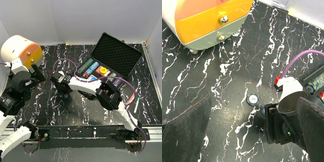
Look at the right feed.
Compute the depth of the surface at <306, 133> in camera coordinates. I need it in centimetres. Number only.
11.7
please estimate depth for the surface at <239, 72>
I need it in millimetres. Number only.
480
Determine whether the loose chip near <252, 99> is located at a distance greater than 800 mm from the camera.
no
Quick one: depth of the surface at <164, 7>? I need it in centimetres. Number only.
30.5
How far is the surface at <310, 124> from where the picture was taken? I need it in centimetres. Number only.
10.8
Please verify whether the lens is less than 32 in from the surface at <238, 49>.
yes
